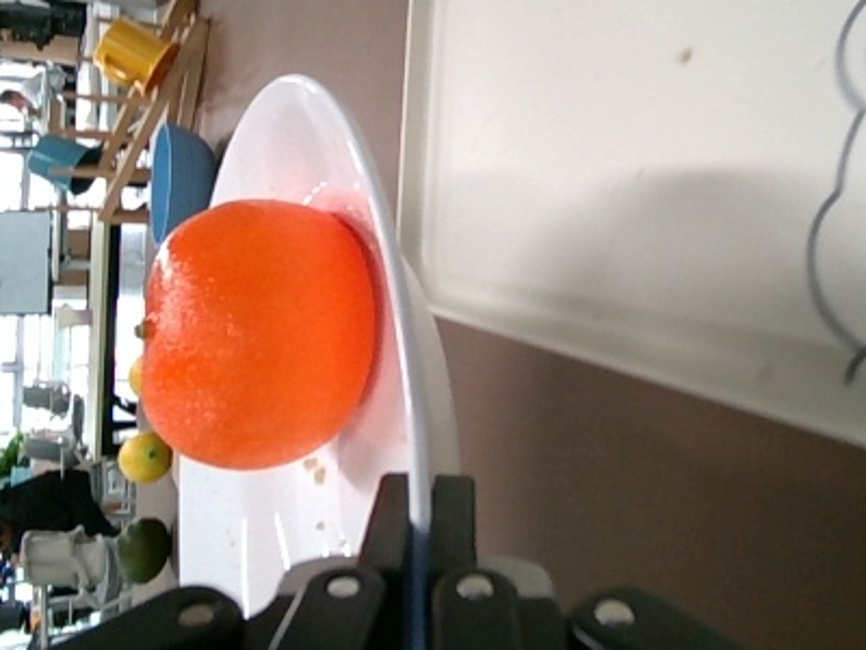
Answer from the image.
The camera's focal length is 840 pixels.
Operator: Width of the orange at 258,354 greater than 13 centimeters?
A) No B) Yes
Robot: A
